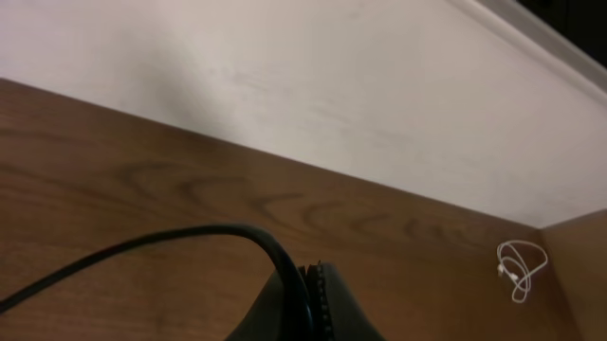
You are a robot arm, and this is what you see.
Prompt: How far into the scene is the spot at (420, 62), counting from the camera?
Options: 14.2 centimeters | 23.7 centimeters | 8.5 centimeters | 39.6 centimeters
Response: 39.6 centimeters

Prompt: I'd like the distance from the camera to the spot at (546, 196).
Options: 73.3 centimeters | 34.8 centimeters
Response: 73.3 centimeters

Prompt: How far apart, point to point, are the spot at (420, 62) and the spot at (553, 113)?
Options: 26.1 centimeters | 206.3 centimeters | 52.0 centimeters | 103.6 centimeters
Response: 26.1 centimeters

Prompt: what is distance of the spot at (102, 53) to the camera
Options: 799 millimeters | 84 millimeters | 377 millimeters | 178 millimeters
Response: 377 millimeters

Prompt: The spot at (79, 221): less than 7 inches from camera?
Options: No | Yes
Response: No

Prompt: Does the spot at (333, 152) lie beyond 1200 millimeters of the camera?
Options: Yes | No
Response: No

